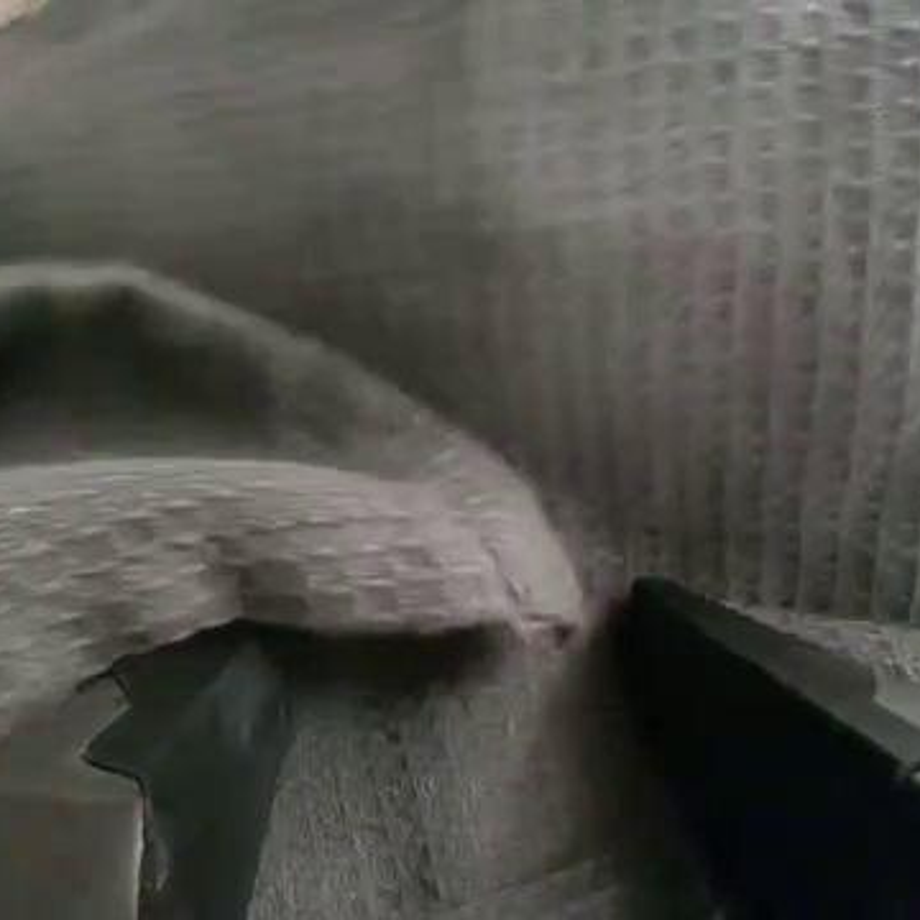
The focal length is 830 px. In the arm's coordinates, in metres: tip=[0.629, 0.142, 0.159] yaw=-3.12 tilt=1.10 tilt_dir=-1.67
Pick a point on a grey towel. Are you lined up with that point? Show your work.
Grey towel: at (330, 576)
Going straight down, the gripper lands at: (472, 603)
Gap right in the picture ≈ -0.021 m
Gap up in the picture ≈ -0.013 m, after correcting for the viewing angle (in raw pixels, the point is above the landing spot)
Picture right, in the arm's axes = (cos(yaw), sin(yaw)) = (cos(-3.12), sin(-3.12)) = (-1.000, -0.022)
Picture up, in the arm's axes = (-sin(yaw), cos(yaw)) = (0.022, -1.000)
Move = gap right × picture right + gap up × picture up = -0.021 × (-1.000, -0.022) + (-0.013) × (0.022, -1.000) = (0.021, 0.013) m
Goal = tip + move = (0.629, 0.142) + (0.021, 0.013) = (0.650, 0.155) m
Distance to move = √(0.021² + 0.013²) = 0.025 m
Lined up (within 0.02 m)? 0.025 ≥ 0.02, so no
